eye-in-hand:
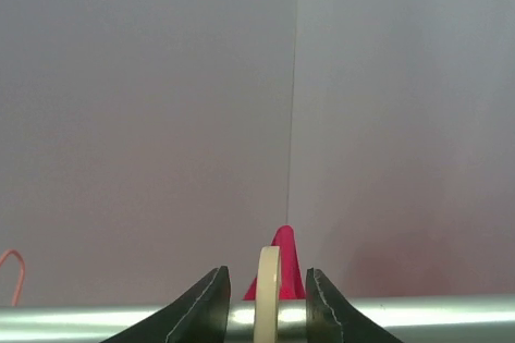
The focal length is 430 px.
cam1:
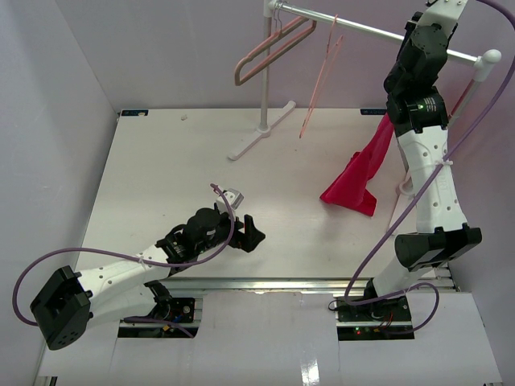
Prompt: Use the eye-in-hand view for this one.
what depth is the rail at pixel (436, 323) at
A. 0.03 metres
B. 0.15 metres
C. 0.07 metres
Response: B

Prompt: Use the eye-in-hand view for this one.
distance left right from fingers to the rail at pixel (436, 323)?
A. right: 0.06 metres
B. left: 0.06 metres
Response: A

